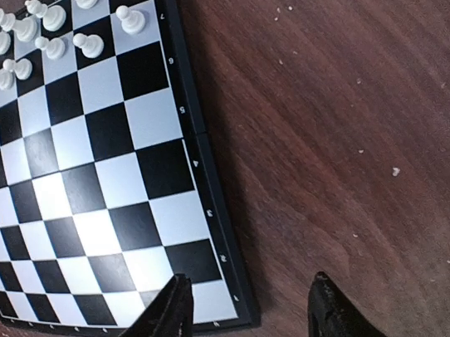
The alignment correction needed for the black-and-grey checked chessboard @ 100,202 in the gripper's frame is 9.9 cm left and 2.1 cm down.
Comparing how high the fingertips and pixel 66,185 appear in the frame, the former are lower.
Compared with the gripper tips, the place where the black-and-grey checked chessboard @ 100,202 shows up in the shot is higher.
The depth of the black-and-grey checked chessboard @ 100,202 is 16.8 cm.
